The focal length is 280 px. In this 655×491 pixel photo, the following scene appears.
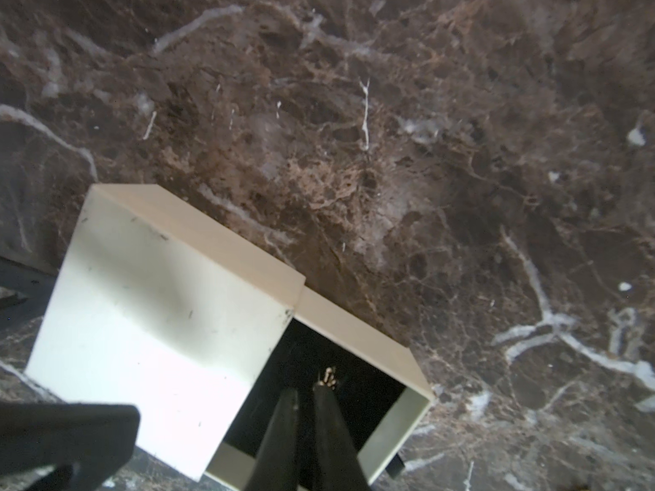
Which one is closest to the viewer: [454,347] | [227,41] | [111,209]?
[111,209]

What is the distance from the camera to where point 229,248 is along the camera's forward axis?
0.108m

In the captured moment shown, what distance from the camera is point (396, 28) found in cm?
11.2

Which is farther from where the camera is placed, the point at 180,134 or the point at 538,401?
the point at 538,401

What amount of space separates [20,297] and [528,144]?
22.9 centimetres

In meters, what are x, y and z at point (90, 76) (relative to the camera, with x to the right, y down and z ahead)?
(-0.104, -0.069, 0.115)

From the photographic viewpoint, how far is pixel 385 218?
0.126 meters

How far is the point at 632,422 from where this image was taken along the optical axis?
0.143 metres

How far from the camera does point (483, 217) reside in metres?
0.125

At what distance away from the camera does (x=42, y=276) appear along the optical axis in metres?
0.122

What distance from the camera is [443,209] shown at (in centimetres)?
12.5

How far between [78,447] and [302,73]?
131mm

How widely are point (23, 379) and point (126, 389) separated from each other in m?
0.103

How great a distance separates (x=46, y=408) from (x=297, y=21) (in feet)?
0.453

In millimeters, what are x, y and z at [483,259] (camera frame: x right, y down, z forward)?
(67, 6, 129)

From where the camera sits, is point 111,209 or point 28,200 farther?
point 28,200

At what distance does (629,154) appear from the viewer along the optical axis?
0.120 m

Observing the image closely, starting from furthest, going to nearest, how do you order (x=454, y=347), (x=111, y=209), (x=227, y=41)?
(x=454, y=347), (x=227, y=41), (x=111, y=209)

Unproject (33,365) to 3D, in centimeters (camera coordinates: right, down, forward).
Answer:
(-11.3, 4.3, 10.0)

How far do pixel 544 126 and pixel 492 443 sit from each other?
0.137 m

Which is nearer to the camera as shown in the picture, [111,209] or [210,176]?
[111,209]

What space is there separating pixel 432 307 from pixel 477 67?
9.4cm

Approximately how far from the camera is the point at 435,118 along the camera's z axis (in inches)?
4.64
